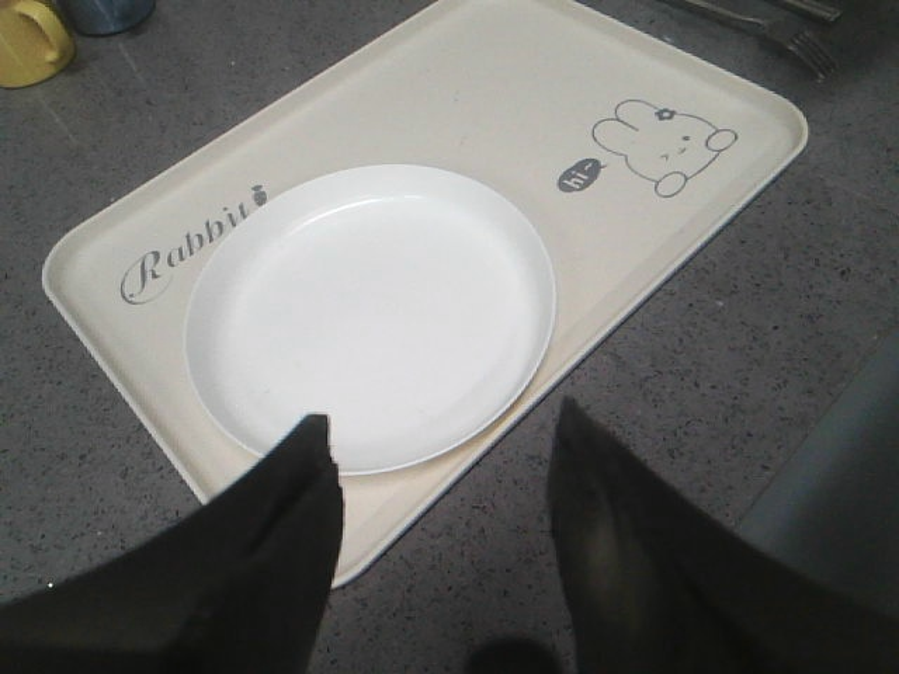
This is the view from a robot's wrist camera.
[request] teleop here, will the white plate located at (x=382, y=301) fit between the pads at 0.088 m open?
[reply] Nope
